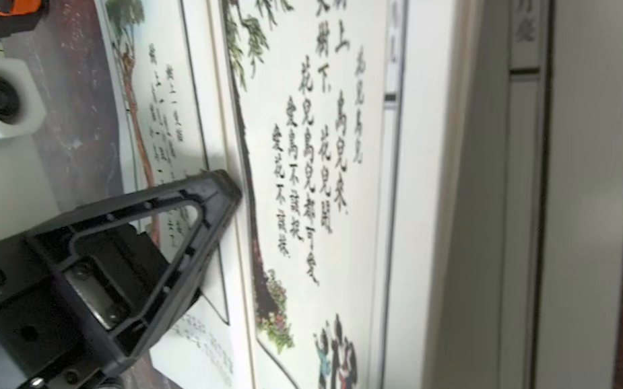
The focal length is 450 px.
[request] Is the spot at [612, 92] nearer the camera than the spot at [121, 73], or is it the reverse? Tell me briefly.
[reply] It looks like the spot at [612, 92] is nearer.
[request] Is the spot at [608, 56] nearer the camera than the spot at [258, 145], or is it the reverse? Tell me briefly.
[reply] It looks like the spot at [608, 56] is nearer.
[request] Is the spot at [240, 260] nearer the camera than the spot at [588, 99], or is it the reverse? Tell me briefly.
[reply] It looks like the spot at [588, 99] is nearer.
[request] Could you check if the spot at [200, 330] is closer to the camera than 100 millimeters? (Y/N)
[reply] N
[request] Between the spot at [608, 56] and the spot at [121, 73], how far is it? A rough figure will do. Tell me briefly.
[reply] Straight line: 272 millimeters.
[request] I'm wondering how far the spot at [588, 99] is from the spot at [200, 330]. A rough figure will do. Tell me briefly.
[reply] It comes to 237 millimeters.
